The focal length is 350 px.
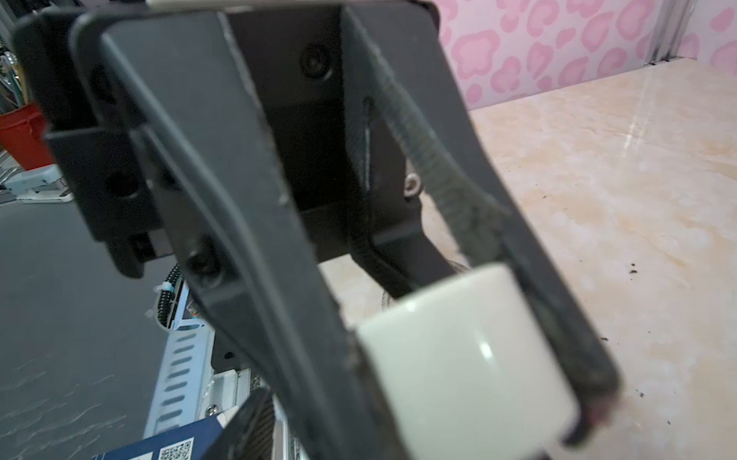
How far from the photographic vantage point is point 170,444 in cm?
25.3

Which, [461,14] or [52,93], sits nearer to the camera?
[52,93]

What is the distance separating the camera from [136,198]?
85 millimetres

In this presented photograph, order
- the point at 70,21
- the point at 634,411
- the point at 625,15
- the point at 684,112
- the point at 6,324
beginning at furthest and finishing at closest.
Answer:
the point at 625,15
the point at 684,112
the point at 6,324
the point at 634,411
the point at 70,21

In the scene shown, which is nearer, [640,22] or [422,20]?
[422,20]

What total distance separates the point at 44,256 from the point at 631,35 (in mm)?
1009

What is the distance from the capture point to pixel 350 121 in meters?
0.087

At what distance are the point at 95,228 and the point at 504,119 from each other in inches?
21.85

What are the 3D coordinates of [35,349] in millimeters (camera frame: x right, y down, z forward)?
(-324, 107, 353)

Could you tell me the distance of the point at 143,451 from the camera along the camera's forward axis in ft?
0.837

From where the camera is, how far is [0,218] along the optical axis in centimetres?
54.2

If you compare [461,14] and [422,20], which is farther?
[461,14]

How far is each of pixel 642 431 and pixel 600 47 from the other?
2.178 feet

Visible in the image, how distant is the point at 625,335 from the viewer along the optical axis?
0.281 m

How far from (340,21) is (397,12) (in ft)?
0.043

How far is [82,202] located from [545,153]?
49.4 cm

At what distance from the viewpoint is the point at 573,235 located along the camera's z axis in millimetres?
359

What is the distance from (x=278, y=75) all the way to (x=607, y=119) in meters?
0.568

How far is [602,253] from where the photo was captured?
338 mm

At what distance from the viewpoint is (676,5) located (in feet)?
1.966

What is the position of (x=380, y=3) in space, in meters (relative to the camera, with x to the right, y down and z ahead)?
(0.003, -0.048, 0.076)

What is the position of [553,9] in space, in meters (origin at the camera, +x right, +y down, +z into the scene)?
(0.323, -0.361, 0.589)

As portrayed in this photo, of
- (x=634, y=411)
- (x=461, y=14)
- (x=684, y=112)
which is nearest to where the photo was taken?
(x=634, y=411)
